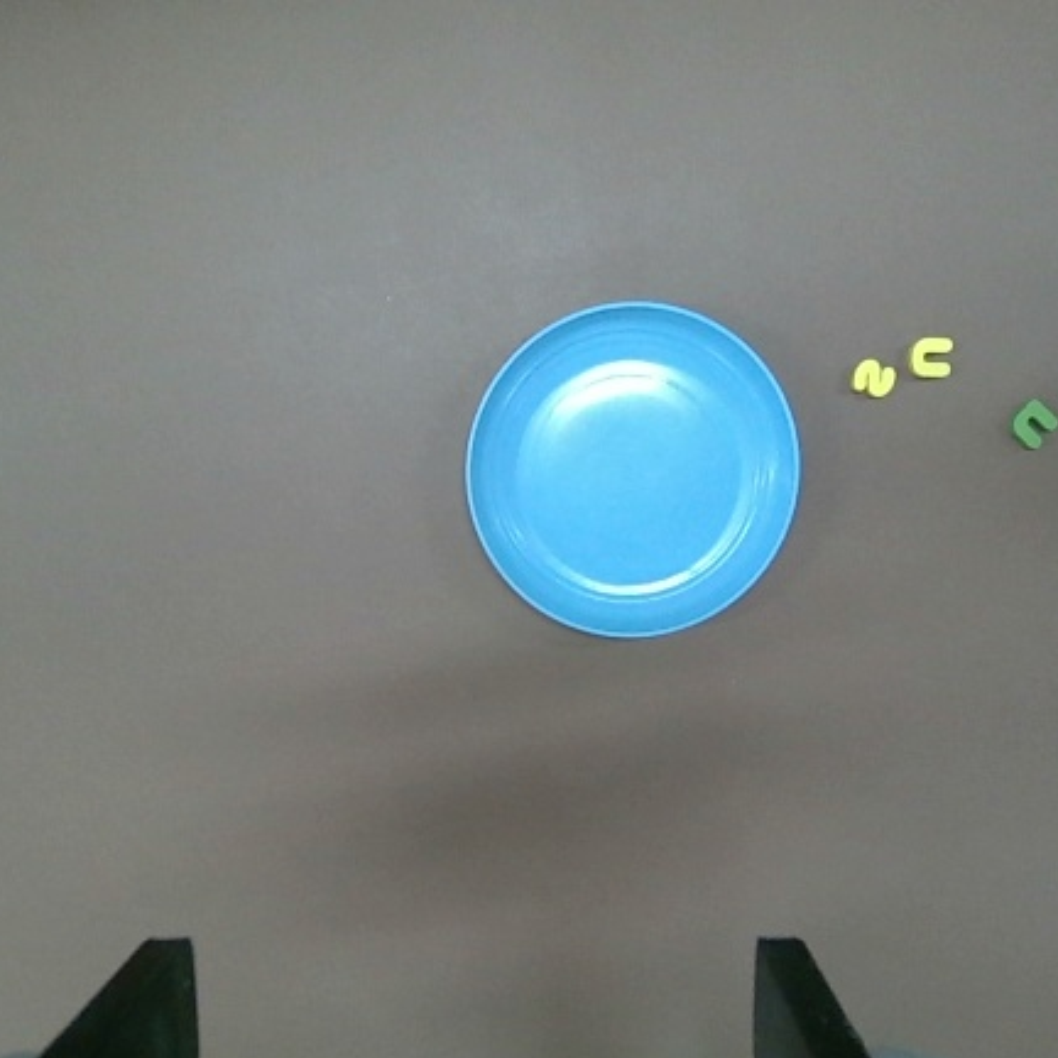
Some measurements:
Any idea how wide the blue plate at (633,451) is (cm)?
19.8 cm
